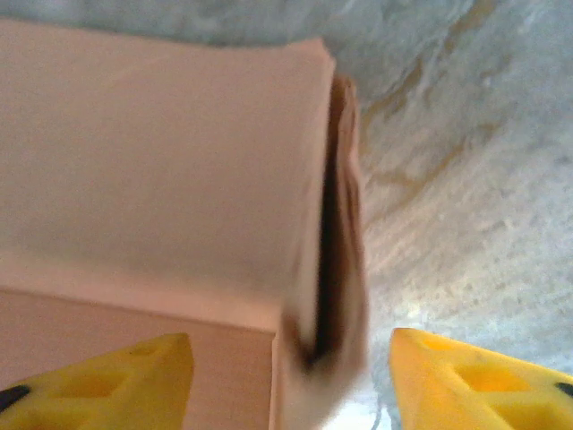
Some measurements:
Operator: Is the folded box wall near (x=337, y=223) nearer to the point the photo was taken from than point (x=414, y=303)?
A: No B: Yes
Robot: B
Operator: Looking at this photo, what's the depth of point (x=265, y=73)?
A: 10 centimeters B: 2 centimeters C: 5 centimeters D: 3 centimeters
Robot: C
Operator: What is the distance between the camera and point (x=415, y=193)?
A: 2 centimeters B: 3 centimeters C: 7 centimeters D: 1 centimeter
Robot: C
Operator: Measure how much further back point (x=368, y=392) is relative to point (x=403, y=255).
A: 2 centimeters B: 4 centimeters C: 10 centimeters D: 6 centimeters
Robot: C
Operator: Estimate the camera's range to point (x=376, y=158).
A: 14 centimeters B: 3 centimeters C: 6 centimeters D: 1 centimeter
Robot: C
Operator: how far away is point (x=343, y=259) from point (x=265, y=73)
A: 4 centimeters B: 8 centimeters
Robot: A
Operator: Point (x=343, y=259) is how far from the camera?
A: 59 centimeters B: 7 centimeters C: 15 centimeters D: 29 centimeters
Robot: B
